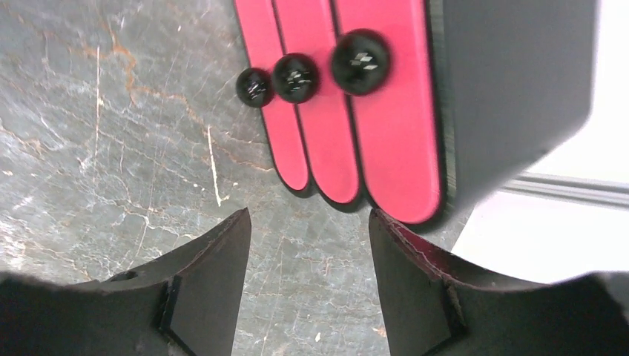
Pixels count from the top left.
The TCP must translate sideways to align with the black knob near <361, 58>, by 2.3 centimeters to the right.
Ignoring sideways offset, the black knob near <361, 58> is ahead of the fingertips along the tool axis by 5.1 centimeters.
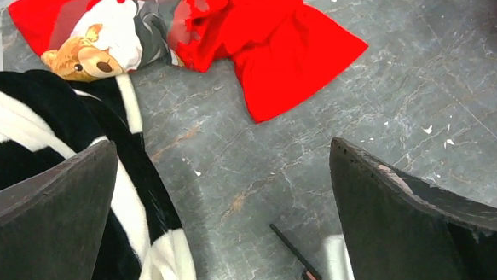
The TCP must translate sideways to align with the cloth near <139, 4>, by 9.2 centimeters to the left.
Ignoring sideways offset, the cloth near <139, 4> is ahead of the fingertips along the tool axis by 25.8 centimeters.
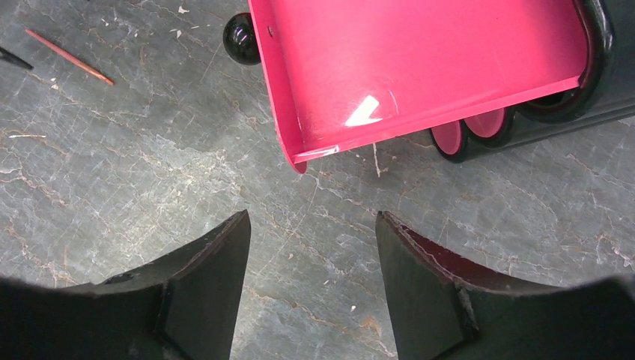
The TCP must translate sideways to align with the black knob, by 4.4 centimeters to the left.
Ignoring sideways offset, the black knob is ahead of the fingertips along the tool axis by 10.9 centimeters.
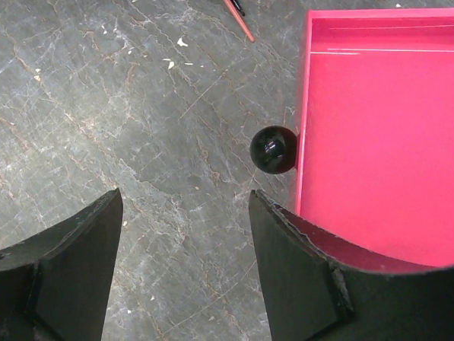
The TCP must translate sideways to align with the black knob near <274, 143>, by 5.3 centimeters to the right.
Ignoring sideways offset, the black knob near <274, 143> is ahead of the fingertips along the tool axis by 5.2 centimeters.
